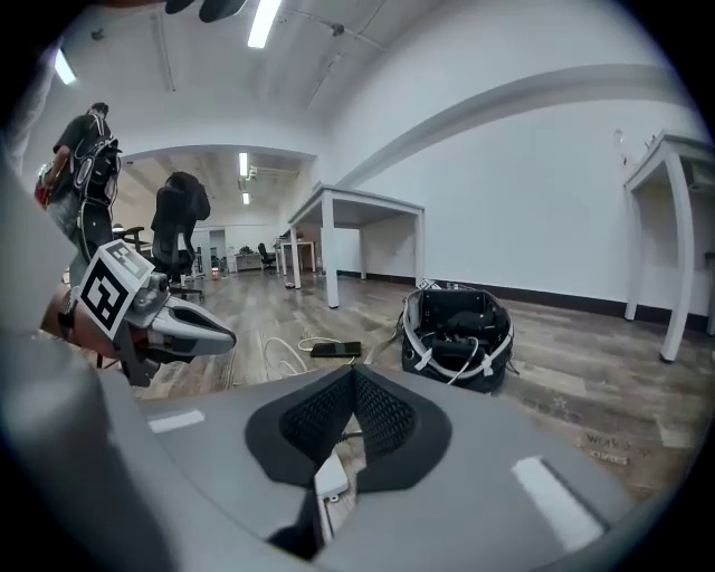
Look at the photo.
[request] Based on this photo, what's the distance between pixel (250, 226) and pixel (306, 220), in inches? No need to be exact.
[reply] roughly 218 inches
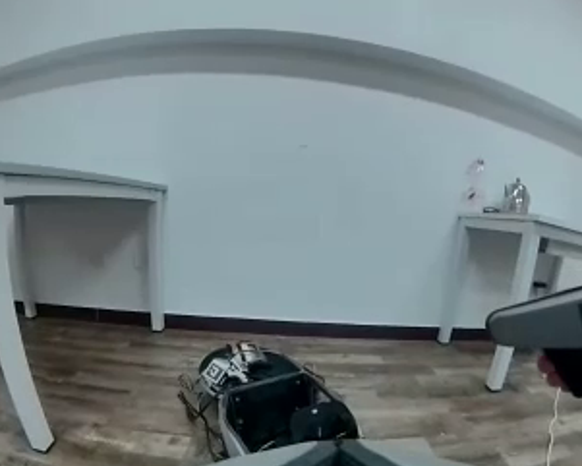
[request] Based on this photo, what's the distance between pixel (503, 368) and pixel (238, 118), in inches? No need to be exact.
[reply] roughly 67 inches
